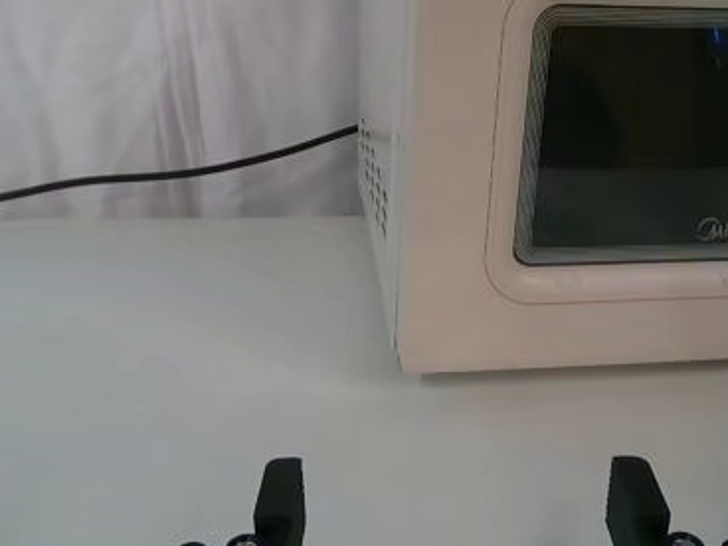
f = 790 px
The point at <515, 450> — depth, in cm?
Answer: about 37.7 cm
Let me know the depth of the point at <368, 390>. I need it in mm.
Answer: about 425 mm
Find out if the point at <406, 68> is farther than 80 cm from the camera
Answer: no
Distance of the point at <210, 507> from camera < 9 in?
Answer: no
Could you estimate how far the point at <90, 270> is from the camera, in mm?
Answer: about 566 mm
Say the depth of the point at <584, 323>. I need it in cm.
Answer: about 39.7 cm
